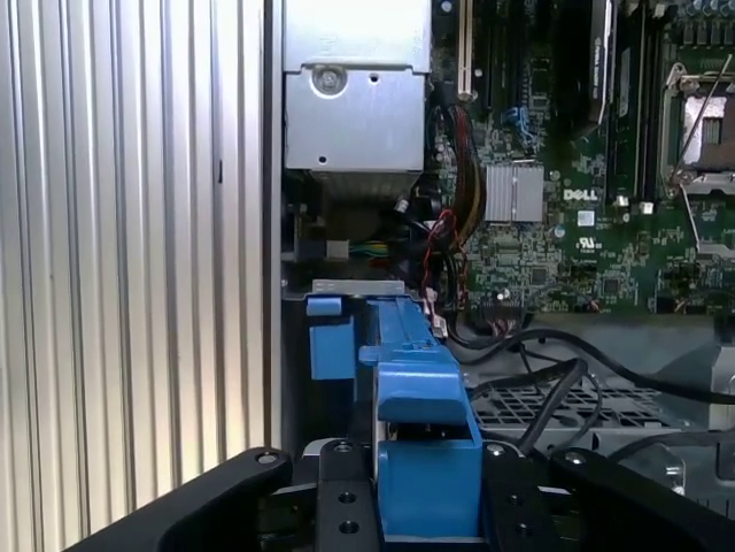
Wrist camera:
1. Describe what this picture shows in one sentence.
A black gripper is at a blue plastic part inside an open computer case, with a green circuit board and cables to the right and a ridged silver metal surface to the left.
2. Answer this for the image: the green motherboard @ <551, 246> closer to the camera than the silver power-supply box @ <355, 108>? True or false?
false
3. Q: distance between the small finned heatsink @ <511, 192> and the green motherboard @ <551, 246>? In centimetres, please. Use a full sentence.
The real-world distance between the small finned heatsink @ <511, 192> and the green motherboard @ <551, 246> is approximately 5.4 cm.
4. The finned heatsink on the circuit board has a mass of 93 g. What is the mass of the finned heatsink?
The finned heatsink has a mass of 93 g.
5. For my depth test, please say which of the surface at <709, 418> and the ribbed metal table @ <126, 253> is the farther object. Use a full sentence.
Ranking the surface at <709, 418> and the ribbed metal table @ <126, 253> by depth, the farther comes out as the ribbed metal table @ <126, 253>.
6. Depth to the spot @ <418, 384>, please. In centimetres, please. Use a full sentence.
Looking through the camera, the spot @ <418, 384> is about 10.8 cm away.
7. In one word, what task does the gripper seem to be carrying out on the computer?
Disassembly
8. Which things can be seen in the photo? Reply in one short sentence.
There are a ridged metal surface, a silver metal box, a green circuit board, a finned heatsink, cables, blue plastic parts and a black gripper.
